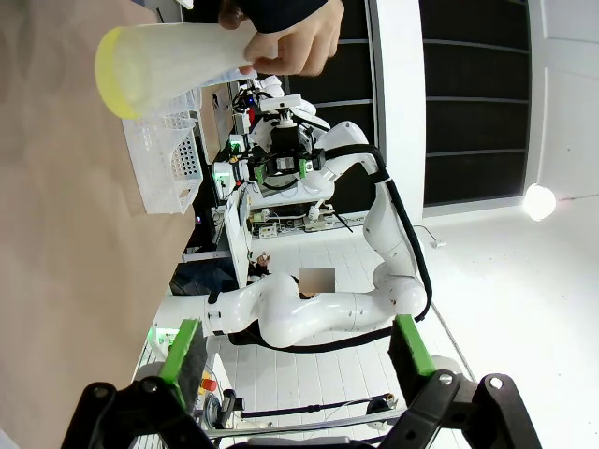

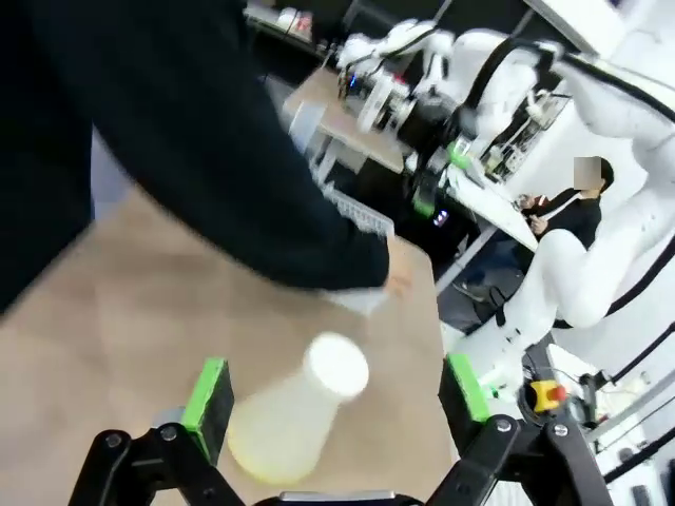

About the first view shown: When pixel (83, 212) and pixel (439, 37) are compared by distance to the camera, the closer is pixel (83, 212).
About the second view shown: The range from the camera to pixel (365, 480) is 39.5 centimeters.
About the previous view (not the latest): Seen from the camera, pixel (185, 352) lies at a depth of 11.5 centimeters.
